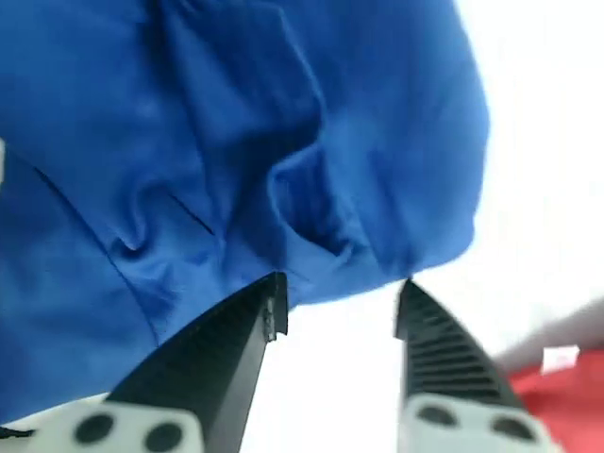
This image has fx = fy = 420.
**Distance of the blue shirt at x=237, y=142 from the lens?**
164 mm

**how far point x=310, y=189 from the blue shirt at x=237, y=142**
34 mm

**Determine whether point x=590, y=317 is positioned farther from the camera than point x=478, y=394. Answer yes or no.**
yes

**Could you work out the distance between point x=478, y=394 and point x=234, y=307?**
64 mm

